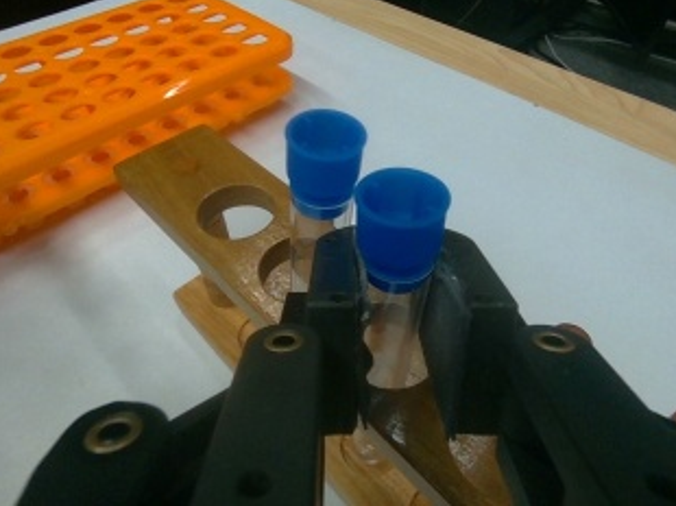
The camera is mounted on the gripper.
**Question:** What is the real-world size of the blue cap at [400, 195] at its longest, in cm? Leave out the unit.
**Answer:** 2

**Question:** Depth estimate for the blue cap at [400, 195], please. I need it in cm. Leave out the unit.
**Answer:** 8

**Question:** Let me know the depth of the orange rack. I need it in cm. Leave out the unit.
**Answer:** 23

